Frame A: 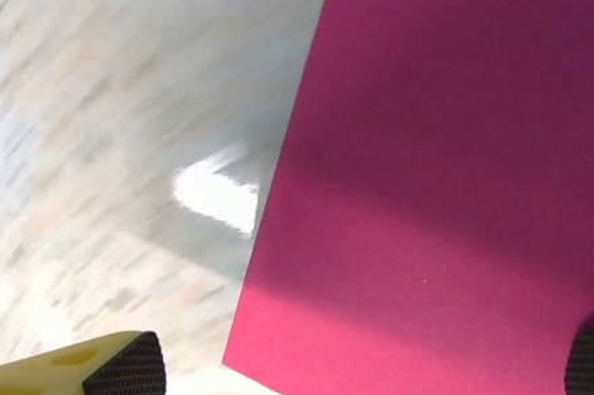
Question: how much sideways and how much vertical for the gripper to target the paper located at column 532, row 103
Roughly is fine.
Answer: right: 3 cm / up: 4 cm

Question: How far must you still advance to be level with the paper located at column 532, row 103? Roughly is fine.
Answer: 1 cm

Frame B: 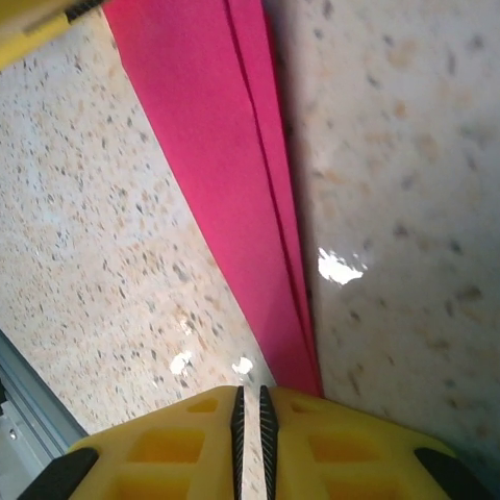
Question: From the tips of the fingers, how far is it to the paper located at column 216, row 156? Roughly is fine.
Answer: 6 cm

